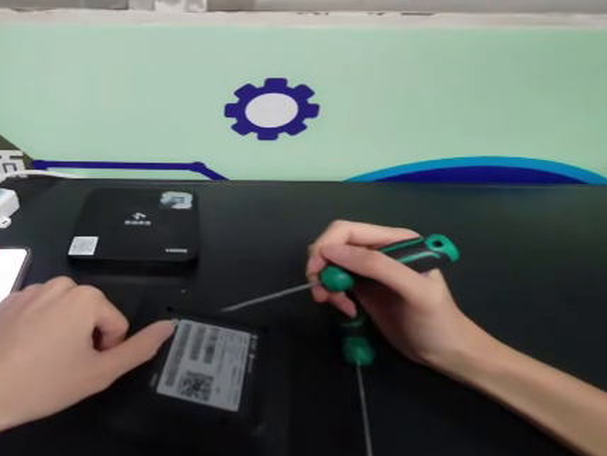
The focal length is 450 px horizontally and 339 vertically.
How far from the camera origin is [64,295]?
0.269m

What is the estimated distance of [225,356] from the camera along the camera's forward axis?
0.324 meters

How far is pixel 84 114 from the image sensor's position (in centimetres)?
39.7

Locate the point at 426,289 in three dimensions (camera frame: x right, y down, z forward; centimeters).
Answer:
(6.1, 3.8, 28.9)

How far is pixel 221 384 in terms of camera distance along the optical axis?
1.017 ft

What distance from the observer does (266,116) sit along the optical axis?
440mm

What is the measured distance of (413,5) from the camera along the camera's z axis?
19.00 inches

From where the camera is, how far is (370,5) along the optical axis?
0.461 meters

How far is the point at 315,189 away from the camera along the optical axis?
547 mm

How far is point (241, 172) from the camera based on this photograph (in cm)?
50.3
